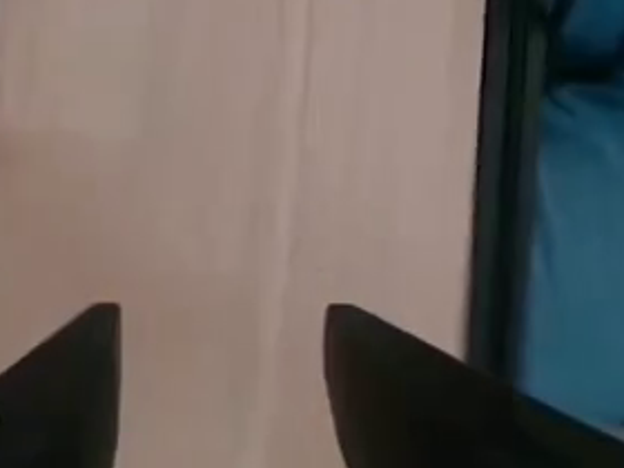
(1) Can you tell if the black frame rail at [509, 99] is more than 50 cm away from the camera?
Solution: No
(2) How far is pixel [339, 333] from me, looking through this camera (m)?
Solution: 0.103 m
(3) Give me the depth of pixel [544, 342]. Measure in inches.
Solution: 9.7 in
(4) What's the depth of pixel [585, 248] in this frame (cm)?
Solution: 25.2 cm
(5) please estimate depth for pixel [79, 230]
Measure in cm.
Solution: 18.9 cm
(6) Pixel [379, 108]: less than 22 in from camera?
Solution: Yes
